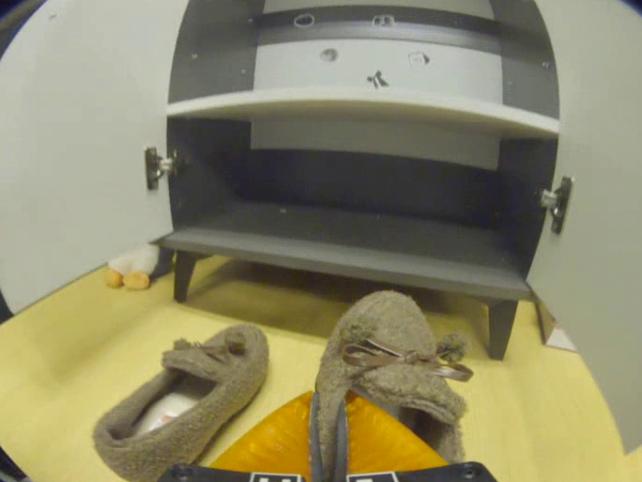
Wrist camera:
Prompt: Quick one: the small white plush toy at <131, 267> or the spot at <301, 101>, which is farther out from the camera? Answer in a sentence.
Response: Of the spot at <301, 101> and the small white plush toy at <131, 267>, the one with the larger depth is the small white plush toy at <131, 267>.

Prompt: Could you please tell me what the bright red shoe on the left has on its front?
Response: A bow, but the shoe is brown.

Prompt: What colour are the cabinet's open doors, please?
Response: The cabinet's open doors are white.

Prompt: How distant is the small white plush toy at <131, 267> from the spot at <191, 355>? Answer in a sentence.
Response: In the real scene, the spot at <191, 355> and the small white plush toy at <131, 267> are separated by 13.3 inches, point to point.

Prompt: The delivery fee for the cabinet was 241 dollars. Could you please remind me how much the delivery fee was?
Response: The delivery fee was 241 dollars.

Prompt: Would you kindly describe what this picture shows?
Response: A gripper is holding one of a pair of fuzzy slip-on shoes in front of an open, empty cabinet on a yellowish floor.

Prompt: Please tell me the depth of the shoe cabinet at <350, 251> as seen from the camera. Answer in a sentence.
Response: The distance between the lens and the shoe cabinet at <350, 251> is 12.9 inches.

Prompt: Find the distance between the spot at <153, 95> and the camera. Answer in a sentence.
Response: The picture puts the spot at <153, 95> at a depth of 11.7 inches.

